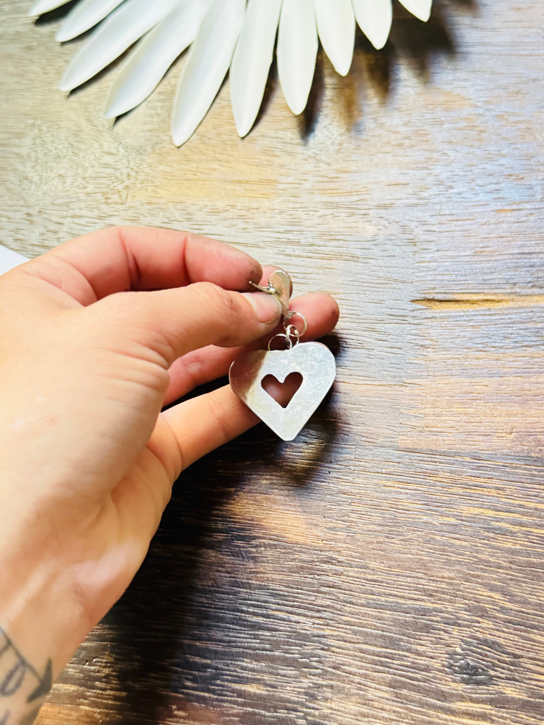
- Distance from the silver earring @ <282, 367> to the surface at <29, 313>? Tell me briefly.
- Looks like 0.065 m.
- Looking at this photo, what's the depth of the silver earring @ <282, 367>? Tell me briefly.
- Looks like 0.196 m.
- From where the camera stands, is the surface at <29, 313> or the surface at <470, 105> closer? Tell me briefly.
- Looks like the surface at <29, 313>.
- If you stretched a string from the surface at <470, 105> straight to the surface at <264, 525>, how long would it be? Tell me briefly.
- Close to 0.139 m.
